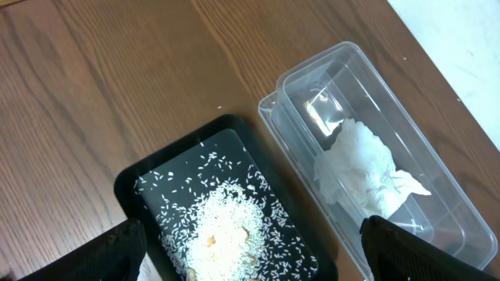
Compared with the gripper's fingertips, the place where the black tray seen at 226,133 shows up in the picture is higher.
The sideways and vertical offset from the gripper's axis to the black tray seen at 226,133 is 4 centimetres to the left and 9 centimetres down.
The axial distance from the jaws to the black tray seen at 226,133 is 28 centimetres.
